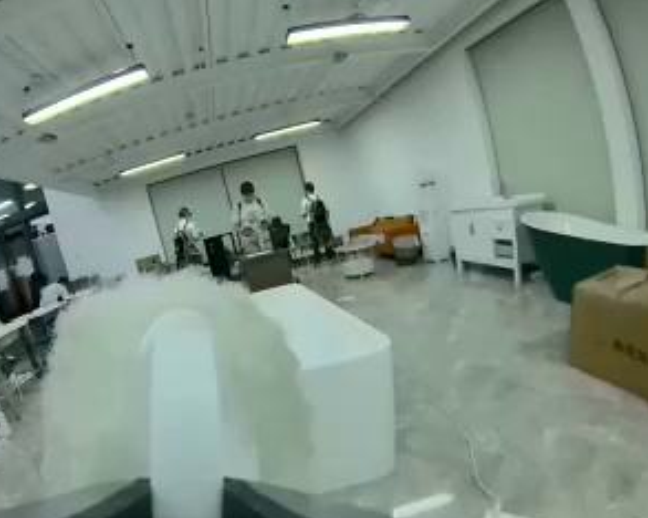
Prompt: What distance separates the white bathtub at x=332, y=375 from the camera?
Response: 1.14 m

Prompt: Is the separation between the spot at x=489, y=306 and the camera under 1.4 m?
Response: No

Prompt: What's the distance from my viewpoint to the spot at x=82, y=249?
Response: 5.23 m

Prompt: Less than 0.9 m between the lens and the spot at x=49, y=87?
Response: No

Prompt: In terms of depth, which comes first from the camera: the spot at x=467, y=350 or the spot at x=253, y=268?
Response: The spot at x=467, y=350

Prompt: Estimate how far from the lens the spot at x=43, y=339 is.
Response: 2.70 m

Prompt: Please tell me the depth of the spot at x=478, y=262 as seen from the camera.
Response: 4.04 m

